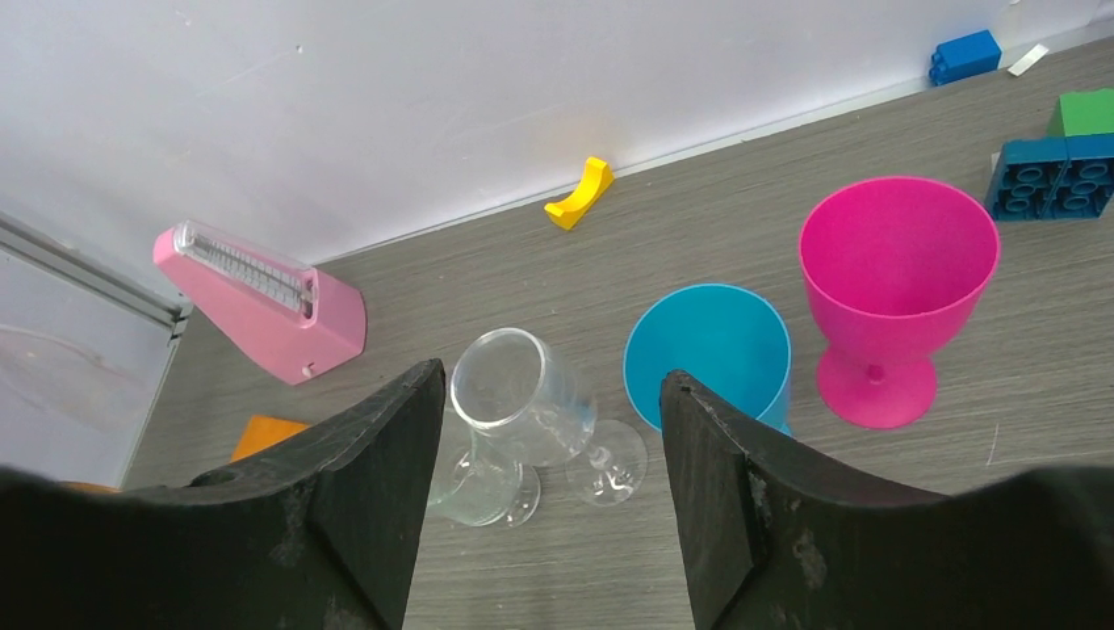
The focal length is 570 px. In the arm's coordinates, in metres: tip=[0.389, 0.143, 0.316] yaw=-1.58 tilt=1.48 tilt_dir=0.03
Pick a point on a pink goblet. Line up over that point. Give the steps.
Pink goblet: at (899, 236)
Going straight down, the gripper lands at: (739, 571)
Gap right in the image ≈ 0.132 m
Gap up in the image ≈ 0.136 m
Image right, in the arm's axes = (cos(yaw), sin(yaw)) = (cos(-1.58), sin(-1.58)) = (-0.009, -1.000)
Image up, in the arm's axes = (-sin(yaw), cos(yaw)) = (1.000, -0.009)
Move = gap right · image right + gap up · image up = 0.132 · (-0.009, -1.000) + 0.136 · (1.000, -0.009) = (0.135, -0.133) m
Target = tip + move = (0.389, 0.143) + (0.135, -0.133) = (0.524, 0.010) m
Length of the move = √(0.135² + (-0.133)²) = 0.190 m
Lined up already (within 0.02 m)? 0.190 ≥ 0.02, so no
